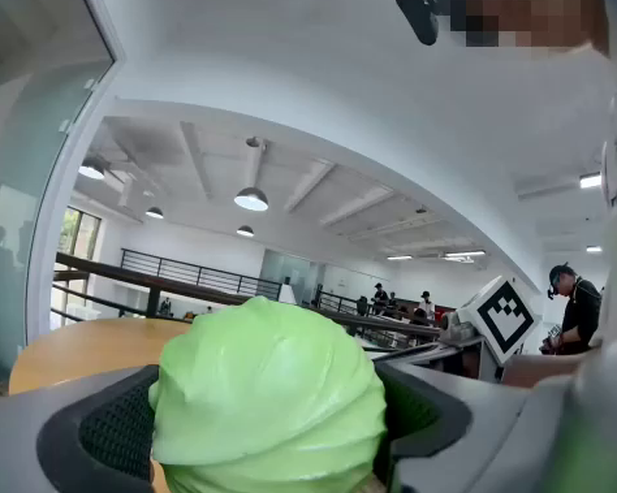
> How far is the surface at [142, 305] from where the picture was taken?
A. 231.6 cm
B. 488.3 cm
B
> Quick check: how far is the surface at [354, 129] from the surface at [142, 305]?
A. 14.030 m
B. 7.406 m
B
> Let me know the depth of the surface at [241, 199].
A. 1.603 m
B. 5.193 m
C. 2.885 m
C
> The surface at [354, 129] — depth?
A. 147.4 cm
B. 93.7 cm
A
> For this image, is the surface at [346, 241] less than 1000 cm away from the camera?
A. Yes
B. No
A
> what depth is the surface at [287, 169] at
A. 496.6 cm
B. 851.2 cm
A
